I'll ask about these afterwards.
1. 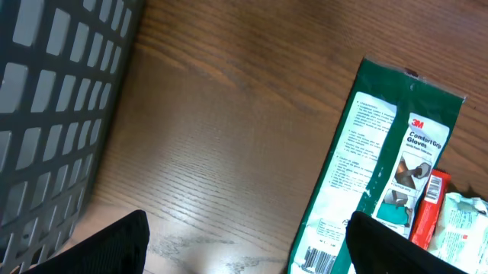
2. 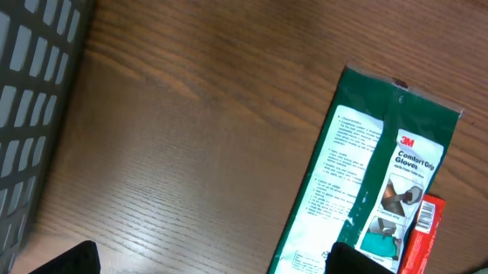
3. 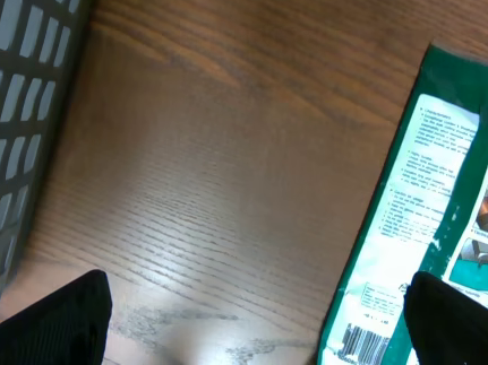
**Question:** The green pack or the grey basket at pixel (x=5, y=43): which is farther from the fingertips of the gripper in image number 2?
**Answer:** green pack

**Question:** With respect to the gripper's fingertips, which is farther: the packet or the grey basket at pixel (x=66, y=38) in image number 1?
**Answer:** packet

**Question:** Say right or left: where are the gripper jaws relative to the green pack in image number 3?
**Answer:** left

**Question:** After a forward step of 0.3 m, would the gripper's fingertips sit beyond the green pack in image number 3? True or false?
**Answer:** True.

